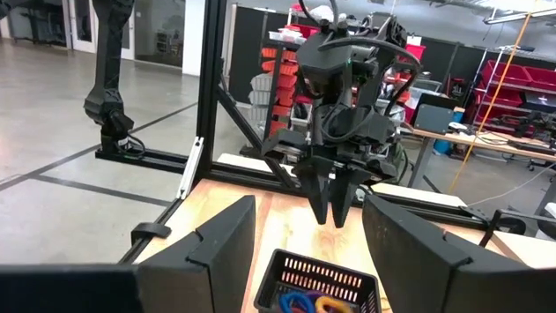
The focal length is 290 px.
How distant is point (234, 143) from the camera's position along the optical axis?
3152 millimetres

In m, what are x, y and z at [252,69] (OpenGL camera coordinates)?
(-0.346, 1.181, -3.874)

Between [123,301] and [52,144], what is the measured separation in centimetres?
321.8

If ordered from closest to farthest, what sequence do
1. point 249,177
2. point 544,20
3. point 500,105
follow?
point 249,177 < point 500,105 < point 544,20

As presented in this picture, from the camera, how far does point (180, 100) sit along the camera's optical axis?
433.7 cm

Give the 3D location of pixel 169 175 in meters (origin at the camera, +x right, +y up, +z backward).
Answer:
(-0.908, -0.162, -2.397)

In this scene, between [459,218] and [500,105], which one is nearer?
[459,218]

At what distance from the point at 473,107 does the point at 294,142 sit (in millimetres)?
4618

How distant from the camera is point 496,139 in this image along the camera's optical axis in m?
2.187

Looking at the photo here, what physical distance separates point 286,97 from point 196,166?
6.852 feet

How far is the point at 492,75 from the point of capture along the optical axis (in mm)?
3787

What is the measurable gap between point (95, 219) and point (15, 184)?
716 millimetres

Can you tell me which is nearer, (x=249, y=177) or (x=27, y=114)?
(x=249, y=177)

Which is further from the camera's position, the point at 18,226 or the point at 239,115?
the point at 18,226

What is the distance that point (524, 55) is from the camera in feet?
12.374

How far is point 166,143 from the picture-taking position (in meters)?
2.874

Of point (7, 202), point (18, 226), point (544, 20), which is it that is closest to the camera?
point (18, 226)

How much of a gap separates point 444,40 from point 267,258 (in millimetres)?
4692

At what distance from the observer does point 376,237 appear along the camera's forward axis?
0.304 feet

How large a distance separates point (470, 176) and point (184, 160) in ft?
11.550

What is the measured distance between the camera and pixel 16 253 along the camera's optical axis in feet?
4.654

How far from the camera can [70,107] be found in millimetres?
3542

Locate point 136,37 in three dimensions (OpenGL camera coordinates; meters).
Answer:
(-2.586, 2.168, -5.196)
